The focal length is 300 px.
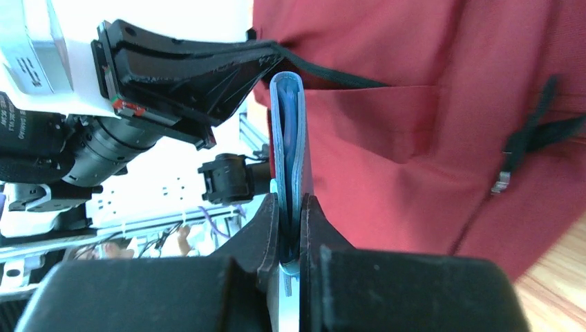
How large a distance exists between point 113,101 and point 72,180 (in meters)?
0.116

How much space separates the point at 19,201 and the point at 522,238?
0.373 meters

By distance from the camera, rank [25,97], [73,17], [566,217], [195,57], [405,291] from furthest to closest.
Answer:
[73,17], [195,57], [25,97], [566,217], [405,291]

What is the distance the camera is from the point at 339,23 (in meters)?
0.196

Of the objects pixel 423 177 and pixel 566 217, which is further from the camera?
pixel 423 177

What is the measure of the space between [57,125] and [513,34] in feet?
0.930

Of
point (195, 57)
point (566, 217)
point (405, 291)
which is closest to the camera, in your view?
point (405, 291)

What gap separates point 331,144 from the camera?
306mm

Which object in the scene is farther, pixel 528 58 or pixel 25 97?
pixel 25 97

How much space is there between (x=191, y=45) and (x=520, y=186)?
0.220 metres

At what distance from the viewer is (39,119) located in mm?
204

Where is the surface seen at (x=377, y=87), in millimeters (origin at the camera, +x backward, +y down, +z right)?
(-165, -43, 49)

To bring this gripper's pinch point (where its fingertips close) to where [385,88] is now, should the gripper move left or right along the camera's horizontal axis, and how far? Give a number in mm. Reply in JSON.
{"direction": "right", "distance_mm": 56}

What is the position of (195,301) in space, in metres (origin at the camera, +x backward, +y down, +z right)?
(-0.033, 0.016, -0.011)

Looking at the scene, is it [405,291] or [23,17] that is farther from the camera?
[23,17]

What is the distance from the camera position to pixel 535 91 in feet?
0.419

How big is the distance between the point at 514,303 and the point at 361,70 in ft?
0.545

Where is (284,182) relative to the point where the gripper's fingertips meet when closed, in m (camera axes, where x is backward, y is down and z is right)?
(0.029, -0.011, 0.004)

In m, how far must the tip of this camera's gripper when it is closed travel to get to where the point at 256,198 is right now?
0.502

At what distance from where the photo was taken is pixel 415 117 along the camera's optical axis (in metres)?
0.150

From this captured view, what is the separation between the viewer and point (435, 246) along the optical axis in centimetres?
17.6

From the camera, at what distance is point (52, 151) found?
0.710 feet

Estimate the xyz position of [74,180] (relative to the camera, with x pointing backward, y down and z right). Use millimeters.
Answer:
(-251, 13, -184)

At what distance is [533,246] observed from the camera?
0.134 metres

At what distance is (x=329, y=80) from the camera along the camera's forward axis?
19.9cm

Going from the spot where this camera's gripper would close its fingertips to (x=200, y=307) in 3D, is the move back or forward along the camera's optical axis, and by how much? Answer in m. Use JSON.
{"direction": "back", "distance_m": 0.115}

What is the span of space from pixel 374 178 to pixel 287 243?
0.141 meters
